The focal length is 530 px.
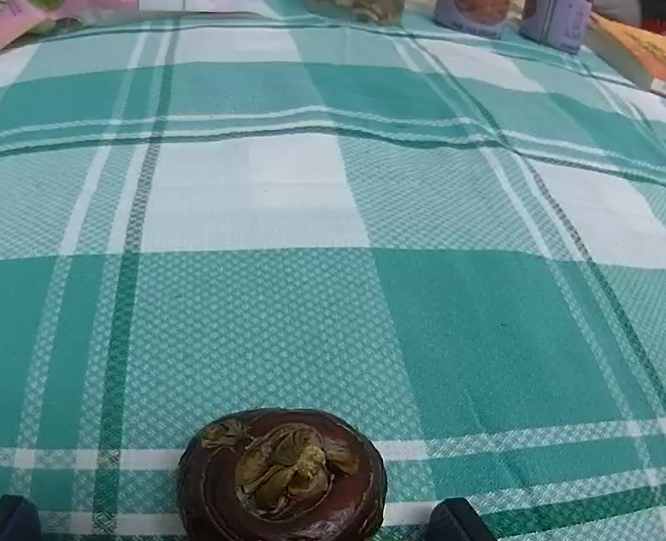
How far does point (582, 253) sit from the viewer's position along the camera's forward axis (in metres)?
0.201

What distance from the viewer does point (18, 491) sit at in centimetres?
10.0

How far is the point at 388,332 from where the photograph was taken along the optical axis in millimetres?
154

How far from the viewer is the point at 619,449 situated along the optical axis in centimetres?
13.4

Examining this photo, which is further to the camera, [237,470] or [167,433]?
[167,433]

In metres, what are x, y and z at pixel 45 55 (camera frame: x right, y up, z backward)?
(-0.187, 0.158, -0.306)

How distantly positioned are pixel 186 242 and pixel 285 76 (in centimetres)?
15.4

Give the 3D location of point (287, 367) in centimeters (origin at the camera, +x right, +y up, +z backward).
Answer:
(-1.2, -2.6, -13.9)

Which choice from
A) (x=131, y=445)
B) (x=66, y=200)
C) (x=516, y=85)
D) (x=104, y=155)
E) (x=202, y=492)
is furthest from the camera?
(x=516, y=85)

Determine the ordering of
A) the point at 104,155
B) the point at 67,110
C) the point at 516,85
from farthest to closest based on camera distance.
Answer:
the point at 516,85 > the point at 67,110 > the point at 104,155

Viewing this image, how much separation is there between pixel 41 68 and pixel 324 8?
0.224 m

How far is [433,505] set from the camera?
0.116 metres

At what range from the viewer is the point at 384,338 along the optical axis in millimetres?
152

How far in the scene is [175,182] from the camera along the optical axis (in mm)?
196

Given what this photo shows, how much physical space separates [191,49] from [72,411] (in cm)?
26.3

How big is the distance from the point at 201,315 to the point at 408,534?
0.083 metres

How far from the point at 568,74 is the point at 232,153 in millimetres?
315

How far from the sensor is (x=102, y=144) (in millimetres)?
214

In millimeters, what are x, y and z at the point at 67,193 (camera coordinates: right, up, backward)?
(-101, 33, -186)

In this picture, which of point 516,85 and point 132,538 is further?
point 516,85

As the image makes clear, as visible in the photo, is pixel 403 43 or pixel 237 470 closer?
pixel 237 470

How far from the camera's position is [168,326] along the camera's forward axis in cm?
14.4

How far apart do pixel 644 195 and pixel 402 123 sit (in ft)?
0.460
